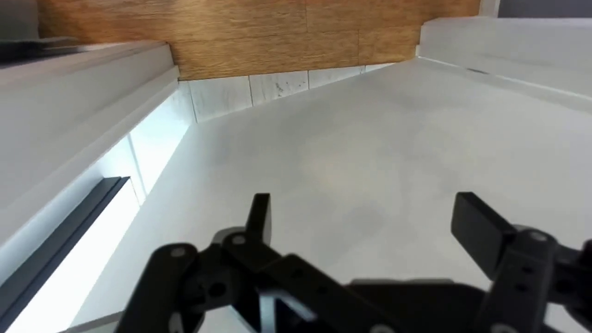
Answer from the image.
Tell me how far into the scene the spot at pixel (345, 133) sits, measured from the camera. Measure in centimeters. 69.0 centimeters.
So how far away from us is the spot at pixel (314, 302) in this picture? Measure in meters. 0.080 meters.
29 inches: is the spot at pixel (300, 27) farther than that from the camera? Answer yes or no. Yes.
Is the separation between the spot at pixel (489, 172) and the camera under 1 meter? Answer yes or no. Yes.
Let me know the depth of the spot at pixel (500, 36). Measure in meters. 0.759 meters.
